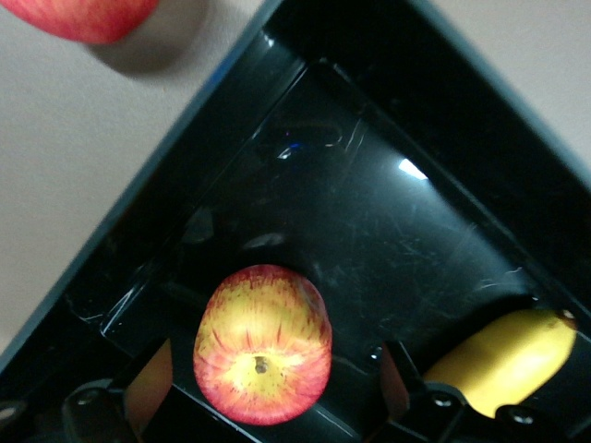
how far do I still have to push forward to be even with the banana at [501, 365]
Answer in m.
roughly 0.033 m
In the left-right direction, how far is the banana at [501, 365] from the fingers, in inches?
right 4.9 in
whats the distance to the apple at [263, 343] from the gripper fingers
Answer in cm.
roughly 1.4 cm
